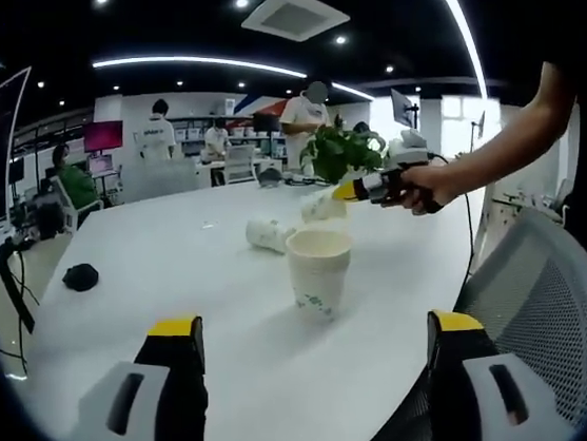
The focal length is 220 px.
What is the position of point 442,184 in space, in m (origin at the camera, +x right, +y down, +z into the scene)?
(0.233, -0.056, 0.292)

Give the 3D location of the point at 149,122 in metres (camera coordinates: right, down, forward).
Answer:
(-1.563, -1.000, 1.843)

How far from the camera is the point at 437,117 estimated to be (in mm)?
4282

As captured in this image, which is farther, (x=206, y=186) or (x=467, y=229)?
(x=206, y=186)

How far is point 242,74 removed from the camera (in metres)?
4.34

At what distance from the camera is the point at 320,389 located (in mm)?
168

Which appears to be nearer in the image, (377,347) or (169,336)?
(169,336)

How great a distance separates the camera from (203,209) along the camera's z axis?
0.78m

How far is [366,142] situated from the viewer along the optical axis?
831 millimetres

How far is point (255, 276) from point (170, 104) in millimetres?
5286

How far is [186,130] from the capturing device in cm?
432.5

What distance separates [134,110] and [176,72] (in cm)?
122.1

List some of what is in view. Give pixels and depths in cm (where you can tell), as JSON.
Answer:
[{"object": "mesh chair", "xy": [545, 307]}, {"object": "leafy potted plant", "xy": [343, 154], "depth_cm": 82.3}]

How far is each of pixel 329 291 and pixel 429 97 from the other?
622.5 cm

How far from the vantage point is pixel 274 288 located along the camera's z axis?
1.102 ft

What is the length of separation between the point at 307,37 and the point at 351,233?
2.92 meters

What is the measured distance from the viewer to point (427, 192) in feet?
1.05

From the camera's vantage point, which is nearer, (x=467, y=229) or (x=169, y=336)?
(x=169, y=336)
